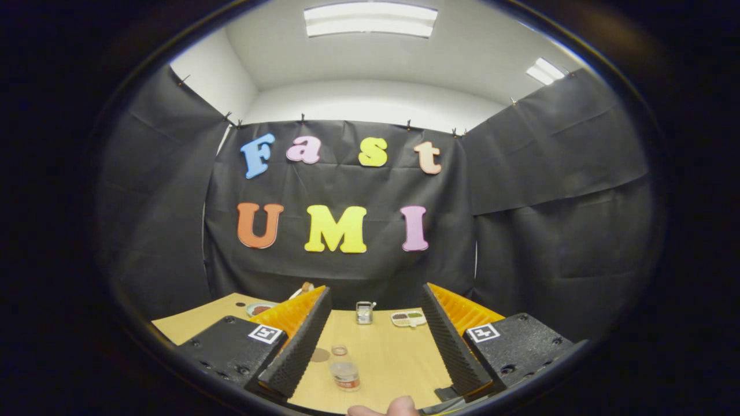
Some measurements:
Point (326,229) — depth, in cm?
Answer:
Depth: 103.6 cm.
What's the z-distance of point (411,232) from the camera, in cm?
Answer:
105.9 cm or so.
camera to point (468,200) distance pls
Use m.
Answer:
Somewhere near 1.149 m.
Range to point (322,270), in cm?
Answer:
Its depth is about 96.3 cm.
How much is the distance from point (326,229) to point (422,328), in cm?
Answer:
roughly 75.9 cm
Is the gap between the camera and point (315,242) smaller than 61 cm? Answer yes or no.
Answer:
No.
